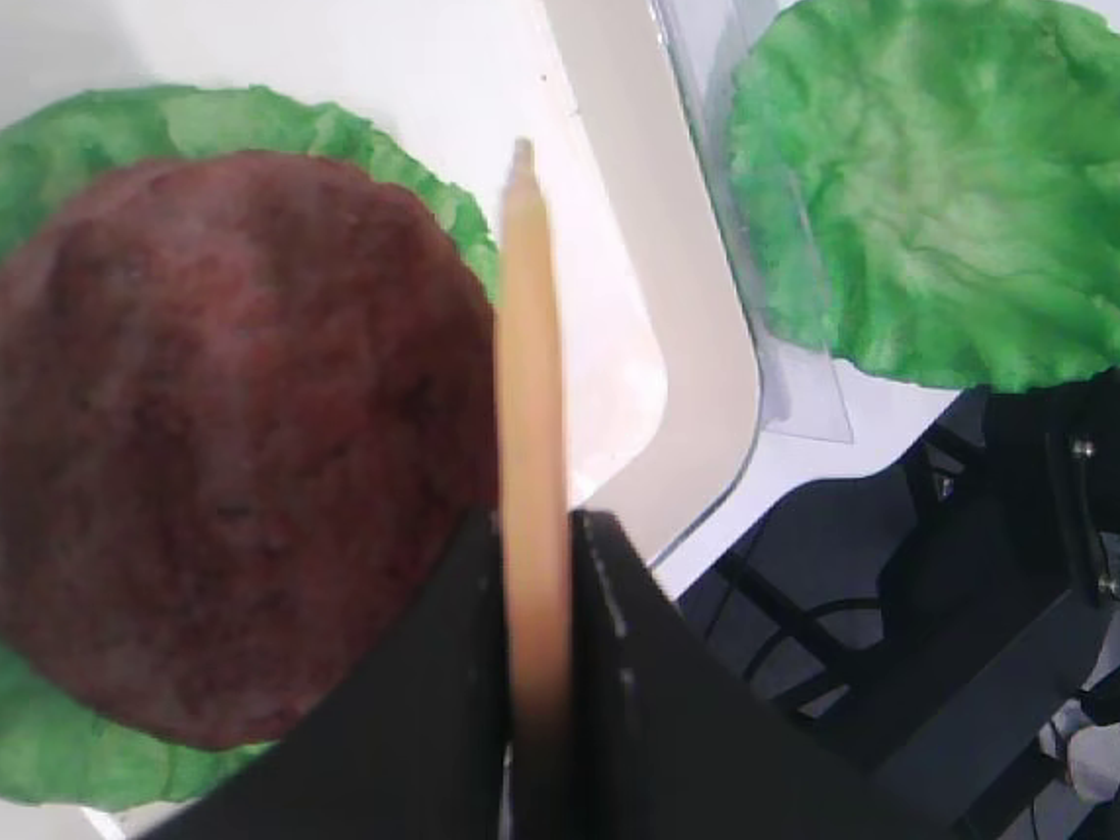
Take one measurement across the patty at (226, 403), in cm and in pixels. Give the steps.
Real span: about 8.4 cm
Endpoints: (13, 646), (412, 193)
Span in the image = sqrt((412 - 13)^2 + (646 - 193)^2) = 604 px
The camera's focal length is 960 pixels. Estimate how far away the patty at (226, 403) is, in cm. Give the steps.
Distance from the camera = focal length * real span / span in the image = 960 * 8.4 / 604 = 13.4 cm
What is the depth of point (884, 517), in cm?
132.0
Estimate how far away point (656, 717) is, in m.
0.07
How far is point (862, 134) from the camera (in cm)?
24.5
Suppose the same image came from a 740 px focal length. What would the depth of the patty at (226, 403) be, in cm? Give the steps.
Distance from the camera = focal length * real span / span in the image = 740 * 8.4 / 604 = 10.3 cm
